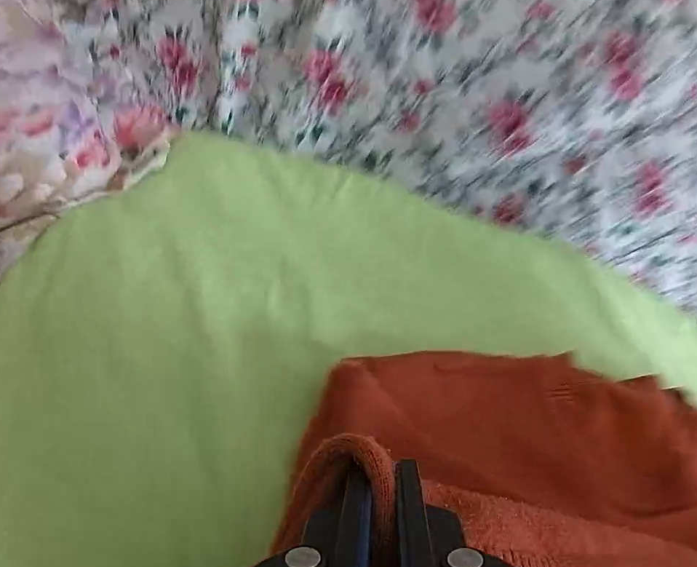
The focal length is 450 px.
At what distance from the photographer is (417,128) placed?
351 mm

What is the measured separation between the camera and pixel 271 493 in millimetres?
191

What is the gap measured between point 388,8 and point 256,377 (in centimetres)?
28.4

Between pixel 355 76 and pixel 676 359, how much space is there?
37.7 centimetres

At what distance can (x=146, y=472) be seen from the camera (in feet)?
0.60

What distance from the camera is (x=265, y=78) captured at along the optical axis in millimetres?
356

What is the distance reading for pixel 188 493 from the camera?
0.18m

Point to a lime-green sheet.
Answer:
[100, 377]

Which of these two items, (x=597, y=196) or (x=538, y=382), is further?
(x=597, y=196)

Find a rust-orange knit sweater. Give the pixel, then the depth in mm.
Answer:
[538,442], 233 mm

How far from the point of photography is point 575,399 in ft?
0.85

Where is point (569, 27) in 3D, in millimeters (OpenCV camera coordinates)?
(158, -202, 271)

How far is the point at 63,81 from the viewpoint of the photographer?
11.16 inches

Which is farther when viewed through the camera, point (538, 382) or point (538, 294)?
point (538, 294)

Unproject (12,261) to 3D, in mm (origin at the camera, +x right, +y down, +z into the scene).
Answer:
(-236, -26, 252)

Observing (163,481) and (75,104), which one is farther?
(75,104)

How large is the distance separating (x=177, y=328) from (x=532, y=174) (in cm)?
30.3

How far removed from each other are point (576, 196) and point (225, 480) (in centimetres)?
35.2

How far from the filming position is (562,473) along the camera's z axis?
22.2 centimetres
